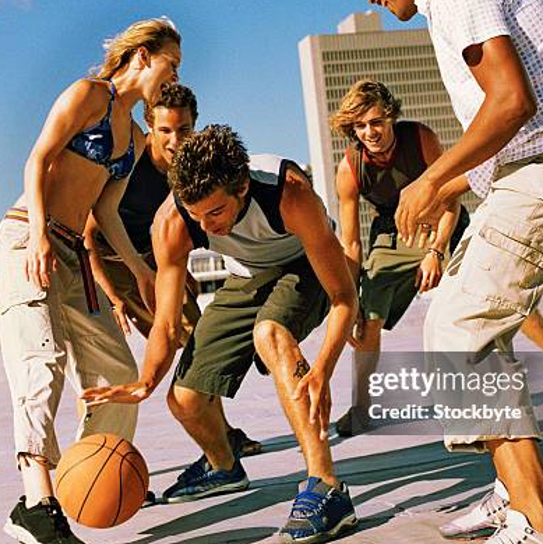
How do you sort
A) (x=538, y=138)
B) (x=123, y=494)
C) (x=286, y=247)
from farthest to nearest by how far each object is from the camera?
1. (x=286, y=247)
2. (x=123, y=494)
3. (x=538, y=138)

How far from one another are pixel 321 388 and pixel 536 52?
1.44 m

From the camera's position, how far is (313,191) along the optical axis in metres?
4.06

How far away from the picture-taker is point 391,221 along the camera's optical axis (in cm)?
650

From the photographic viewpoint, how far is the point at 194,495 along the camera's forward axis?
4.87 metres

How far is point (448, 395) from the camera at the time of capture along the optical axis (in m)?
3.28

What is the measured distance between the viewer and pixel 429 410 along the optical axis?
21.8 feet

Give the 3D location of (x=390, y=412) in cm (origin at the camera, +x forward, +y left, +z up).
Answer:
(604, -65, -77)

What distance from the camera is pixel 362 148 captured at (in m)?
6.04

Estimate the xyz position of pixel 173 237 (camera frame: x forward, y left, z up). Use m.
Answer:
(4.15, 0.37, 0.13)

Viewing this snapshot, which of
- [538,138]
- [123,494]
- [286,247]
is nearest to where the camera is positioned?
[538,138]

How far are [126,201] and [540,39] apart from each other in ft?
10.1

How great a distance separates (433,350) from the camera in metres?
3.29

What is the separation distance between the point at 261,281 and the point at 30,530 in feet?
4.89

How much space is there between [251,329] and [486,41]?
2.13 metres

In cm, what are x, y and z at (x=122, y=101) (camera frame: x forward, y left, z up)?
(437, 59, 68)

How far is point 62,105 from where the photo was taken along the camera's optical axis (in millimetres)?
4136

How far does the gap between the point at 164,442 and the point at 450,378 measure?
3777 millimetres

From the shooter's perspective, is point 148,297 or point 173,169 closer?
point 173,169

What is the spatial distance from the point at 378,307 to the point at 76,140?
8.49ft

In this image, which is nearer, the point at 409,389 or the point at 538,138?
the point at 538,138

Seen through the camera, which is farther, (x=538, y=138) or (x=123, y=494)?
(x=123, y=494)

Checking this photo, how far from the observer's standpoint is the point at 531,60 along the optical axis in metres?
3.22
